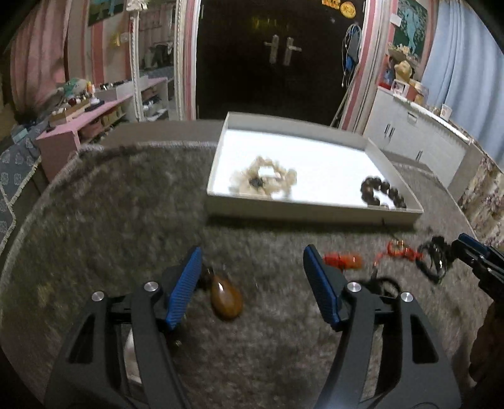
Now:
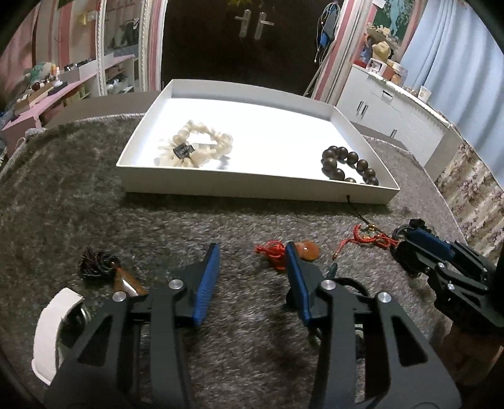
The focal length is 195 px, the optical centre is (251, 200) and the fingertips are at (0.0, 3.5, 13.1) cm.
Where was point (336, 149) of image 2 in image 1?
[372, 180]
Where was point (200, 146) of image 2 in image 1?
[267, 178]
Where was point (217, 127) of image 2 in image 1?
[278, 162]
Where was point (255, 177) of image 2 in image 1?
[316, 206]
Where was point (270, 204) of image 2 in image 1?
[326, 226]
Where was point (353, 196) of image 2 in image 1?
[387, 219]
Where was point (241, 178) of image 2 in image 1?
[306, 207]
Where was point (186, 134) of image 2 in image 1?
[258, 168]
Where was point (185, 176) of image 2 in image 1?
[263, 204]
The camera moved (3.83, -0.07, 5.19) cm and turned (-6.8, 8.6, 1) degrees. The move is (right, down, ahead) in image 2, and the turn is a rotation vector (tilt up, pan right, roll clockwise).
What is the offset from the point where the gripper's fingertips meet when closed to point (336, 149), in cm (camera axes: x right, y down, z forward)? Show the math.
Same point in image 1: (372, 180)
Lens distortion: too large to triangulate
Estimated depth ≈ 25.8 cm
Right of the camera ≈ 12.4 cm
Down from the camera ≈ -7.5 cm
Offset = (right, down, depth) - fingertips = (12.4, -7.5, 25.8) - (0.0, 3.5, 13.1) = (12.4, -11.0, 12.7) cm
Between the fingers? no
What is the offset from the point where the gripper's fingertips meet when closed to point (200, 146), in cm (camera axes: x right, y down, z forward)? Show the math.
Same point in image 1: (267, 178)
Lens distortion: too large to triangulate
Estimated depth ≈ 18.5 cm
Right of the camera ≈ -5.1 cm
Down from the camera ≈ -5.4 cm
Offset = (right, down, depth) - fingertips = (-5.1, -5.4, 18.5) - (0.0, 3.5, 13.1) = (-5.1, -8.9, 5.4) cm
Between the fingers? no
